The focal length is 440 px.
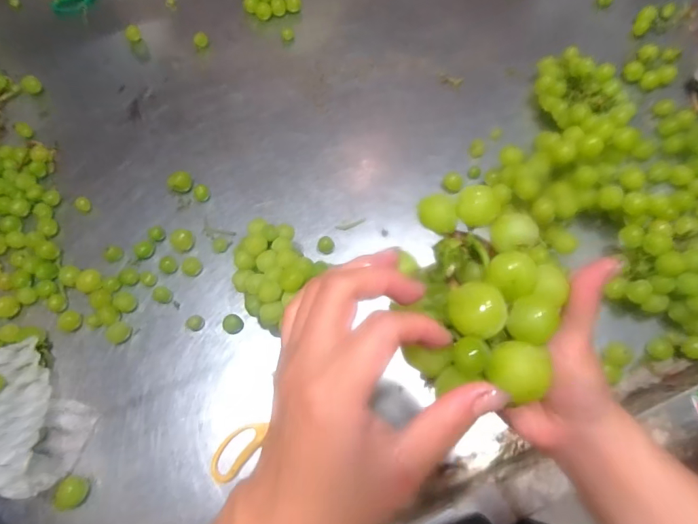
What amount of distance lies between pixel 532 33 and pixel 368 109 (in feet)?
1.242

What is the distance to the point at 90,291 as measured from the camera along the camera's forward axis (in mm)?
542

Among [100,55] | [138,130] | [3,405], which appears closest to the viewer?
[3,405]

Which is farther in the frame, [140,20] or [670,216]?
[140,20]

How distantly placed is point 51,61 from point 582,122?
0.827 m

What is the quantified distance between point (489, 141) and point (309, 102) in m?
0.271

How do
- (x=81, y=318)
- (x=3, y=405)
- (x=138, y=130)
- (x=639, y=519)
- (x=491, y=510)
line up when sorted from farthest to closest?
(x=138, y=130), (x=81, y=318), (x=3, y=405), (x=491, y=510), (x=639, y=519)

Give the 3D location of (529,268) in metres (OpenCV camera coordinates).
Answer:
(0.095, 0.003, 0.236)

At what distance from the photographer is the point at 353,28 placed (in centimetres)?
72.5

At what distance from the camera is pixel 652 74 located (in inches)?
26.94

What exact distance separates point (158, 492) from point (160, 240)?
0.296m

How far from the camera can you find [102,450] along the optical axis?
481 millimetres

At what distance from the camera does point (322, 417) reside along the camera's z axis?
0.575 ft

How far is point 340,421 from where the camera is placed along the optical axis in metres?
0.176

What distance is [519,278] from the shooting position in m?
0.234

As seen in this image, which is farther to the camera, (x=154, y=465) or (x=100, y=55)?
(x=100, y=55)

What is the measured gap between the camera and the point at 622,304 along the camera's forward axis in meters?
0.525

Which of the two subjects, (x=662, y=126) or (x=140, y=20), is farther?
(x=140, y=20)

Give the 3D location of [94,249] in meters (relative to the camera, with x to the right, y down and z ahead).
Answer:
(-0.336, -0.017, 0.567)

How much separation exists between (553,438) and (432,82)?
1.818 feet

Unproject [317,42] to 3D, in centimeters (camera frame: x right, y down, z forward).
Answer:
(-5.2, -36.0, 70.8)

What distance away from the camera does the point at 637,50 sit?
714mm

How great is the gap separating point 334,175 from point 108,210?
0.315 meters
